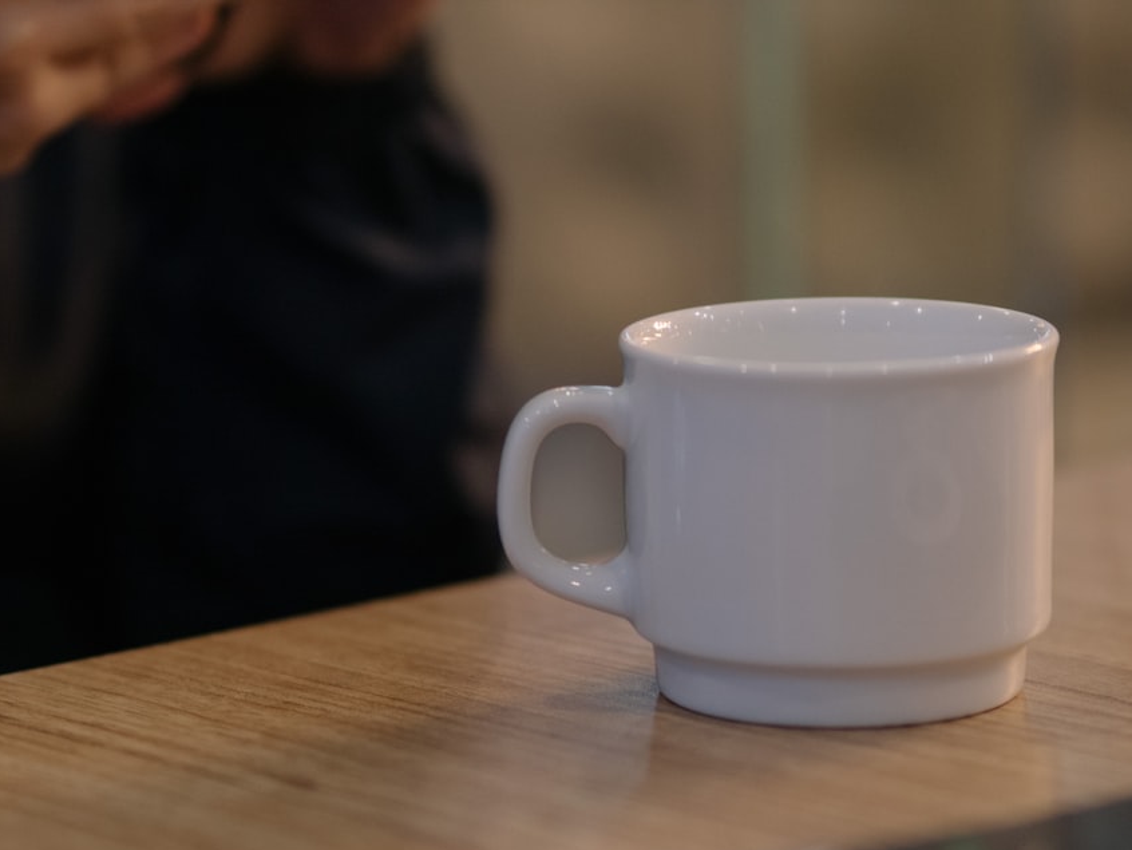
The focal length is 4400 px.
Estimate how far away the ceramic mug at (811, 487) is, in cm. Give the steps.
Opposite edges: (498, 511), (1054, 511)
True size ≈ 9.9 cm
Size in the image = 1054 - 498 = 556 px
Distance from the camera = focal length * true size / size in the image = 4400 * 9.9 / 556 = 78.3 cm
